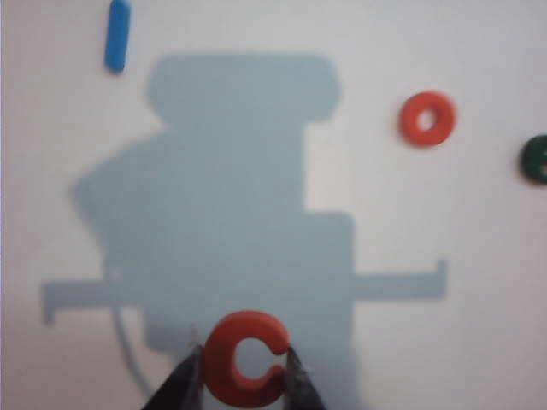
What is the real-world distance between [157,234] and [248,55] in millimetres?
91

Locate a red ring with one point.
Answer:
[427,118]

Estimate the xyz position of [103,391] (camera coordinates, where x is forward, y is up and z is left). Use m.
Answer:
(0.180, -0.087, 0.081)

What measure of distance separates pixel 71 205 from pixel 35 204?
15 mm

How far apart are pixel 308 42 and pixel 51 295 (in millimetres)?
163

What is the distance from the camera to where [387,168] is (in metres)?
0.18

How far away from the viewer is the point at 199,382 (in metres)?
0.09

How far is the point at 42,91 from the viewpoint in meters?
0.17

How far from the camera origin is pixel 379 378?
18.9cm

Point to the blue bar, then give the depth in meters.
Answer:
(116,35), 0.168 meters

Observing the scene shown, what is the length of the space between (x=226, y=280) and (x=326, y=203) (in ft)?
0.19

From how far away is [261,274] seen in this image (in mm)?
181

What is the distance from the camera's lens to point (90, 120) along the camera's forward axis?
0.565 ft

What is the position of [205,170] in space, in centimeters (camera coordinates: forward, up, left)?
(17.7, 1.5, 3.3)

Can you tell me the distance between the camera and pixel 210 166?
6.96 inches

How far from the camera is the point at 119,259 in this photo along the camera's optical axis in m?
0.18

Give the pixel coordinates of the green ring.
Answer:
(538, 159)
